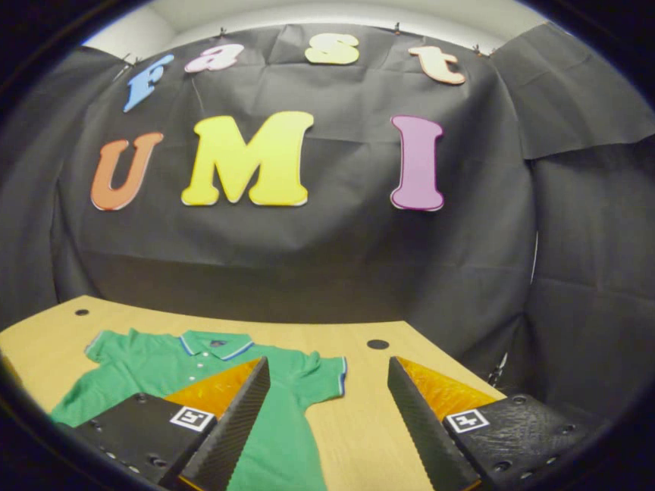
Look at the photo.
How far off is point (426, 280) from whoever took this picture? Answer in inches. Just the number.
25.3
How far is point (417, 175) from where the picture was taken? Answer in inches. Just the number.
23.0
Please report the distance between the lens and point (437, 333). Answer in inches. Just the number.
25.0
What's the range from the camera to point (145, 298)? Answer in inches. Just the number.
22.1
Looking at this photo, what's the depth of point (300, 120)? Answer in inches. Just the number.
23.3
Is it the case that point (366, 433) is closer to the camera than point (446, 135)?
yes
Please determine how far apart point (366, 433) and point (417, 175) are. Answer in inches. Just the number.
25.3
